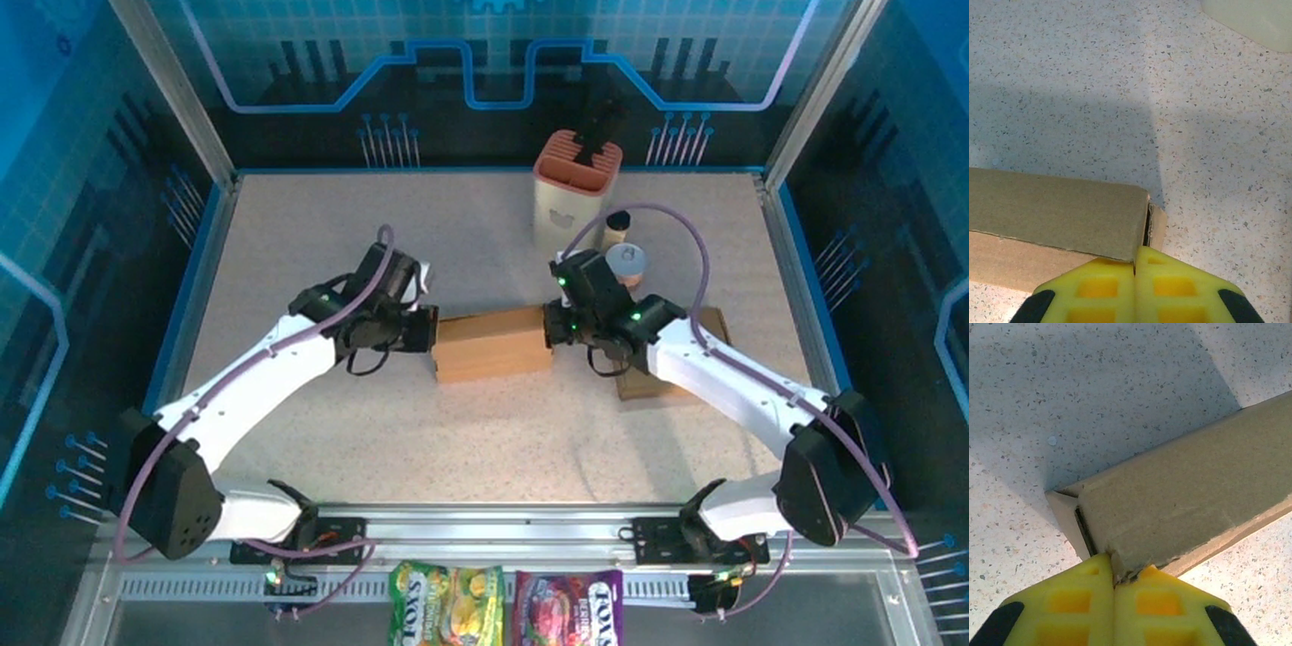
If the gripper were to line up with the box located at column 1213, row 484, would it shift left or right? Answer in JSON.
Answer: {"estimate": "right"}
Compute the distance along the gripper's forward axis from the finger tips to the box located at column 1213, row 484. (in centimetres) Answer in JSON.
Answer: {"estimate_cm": 2.6}
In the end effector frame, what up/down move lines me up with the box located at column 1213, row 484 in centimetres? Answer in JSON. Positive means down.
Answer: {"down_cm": -1.9}
